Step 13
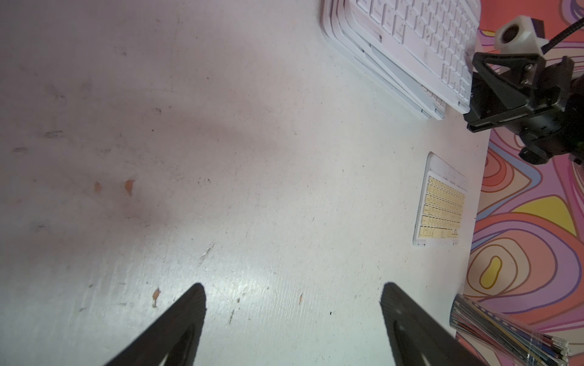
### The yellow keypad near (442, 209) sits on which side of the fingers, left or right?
Right.

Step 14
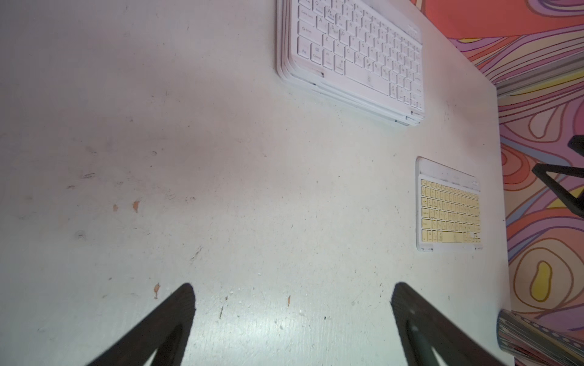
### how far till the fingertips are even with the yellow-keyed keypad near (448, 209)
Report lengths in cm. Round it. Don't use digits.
Twenty-six centimetres.

